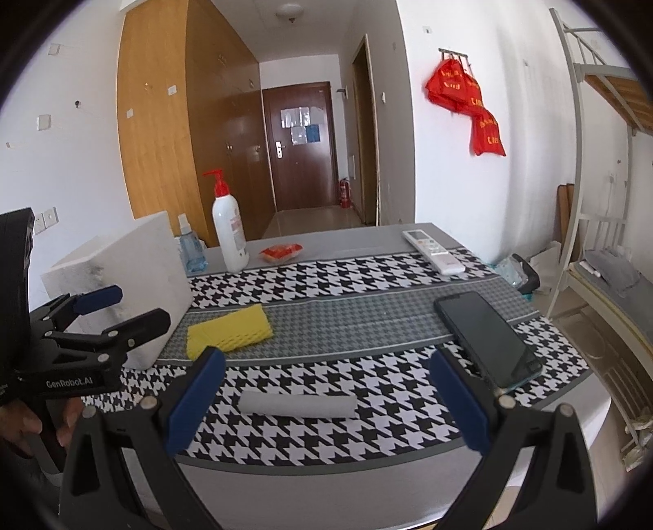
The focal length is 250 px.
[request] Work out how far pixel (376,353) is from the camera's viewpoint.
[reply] Pixel (376,353) has a depth from the camera of 25.9 cm.
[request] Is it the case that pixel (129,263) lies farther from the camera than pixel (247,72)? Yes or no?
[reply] No.
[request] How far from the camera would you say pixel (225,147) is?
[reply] Looking through the camera, pixel (225,147) is about 172.3 cm away.
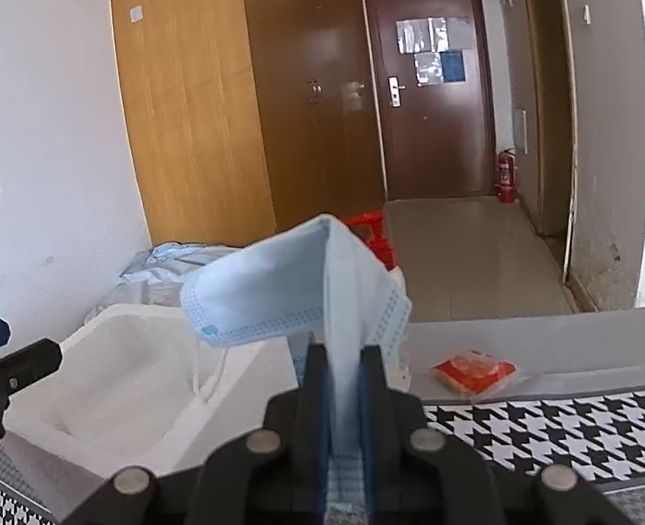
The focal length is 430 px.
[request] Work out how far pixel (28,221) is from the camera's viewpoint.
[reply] Pixel (28,221) has a depth from the camera of 109.8 cm.
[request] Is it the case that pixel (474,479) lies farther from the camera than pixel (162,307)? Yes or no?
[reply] No.
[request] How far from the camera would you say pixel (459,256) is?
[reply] Looking through the camera, pixel (459,256) is about 255.3 cm away.
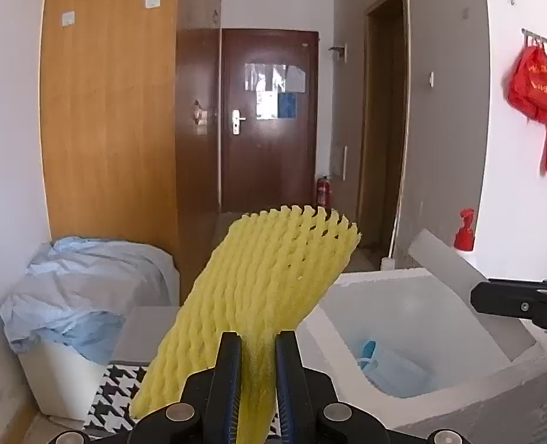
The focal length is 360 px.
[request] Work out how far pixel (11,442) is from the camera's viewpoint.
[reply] Pixel (11,442) has a depth from the camera of 82.4 cm.
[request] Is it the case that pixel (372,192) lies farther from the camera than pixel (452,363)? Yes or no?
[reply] Yes.
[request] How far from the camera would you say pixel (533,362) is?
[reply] Looking through the camera, pixel (533,362) is about 17.5 cm away.
